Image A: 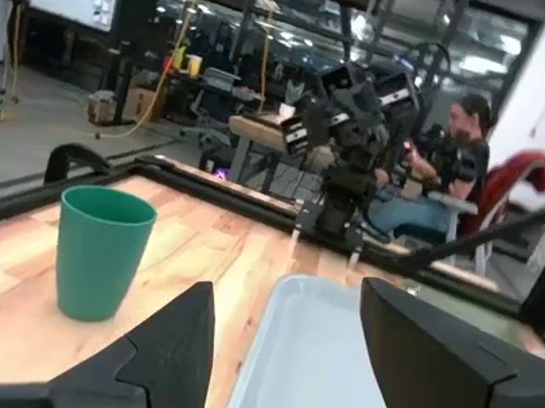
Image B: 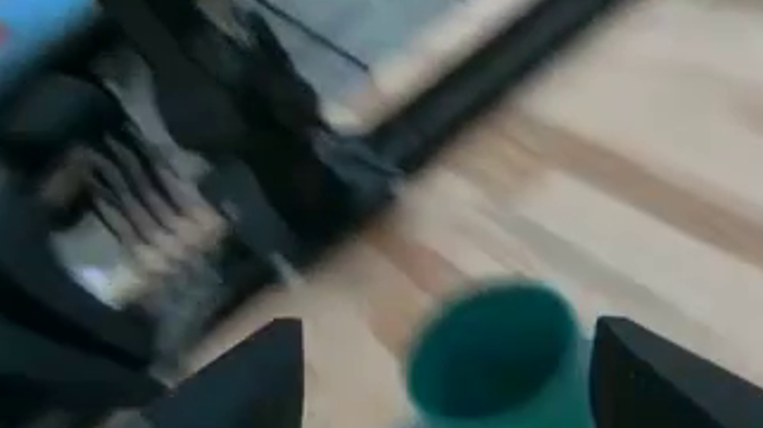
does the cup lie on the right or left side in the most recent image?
right
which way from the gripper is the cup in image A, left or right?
left
